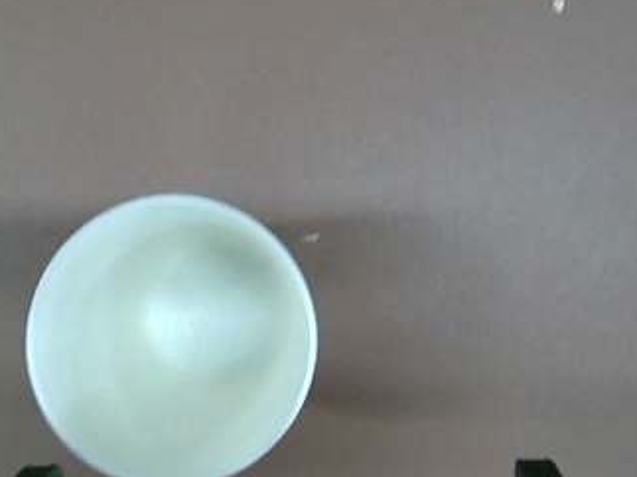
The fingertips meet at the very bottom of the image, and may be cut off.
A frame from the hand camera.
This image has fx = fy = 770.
Robot, how far forward along the approach axis is the cup at pixel x=170, y=341 from your fingertips? Answer in cm. Leave out the unit.
10.5
Sighting down the gripper, is the cup at pixel x=170, y=341 within 3 cm of that line? (Y/N)
N
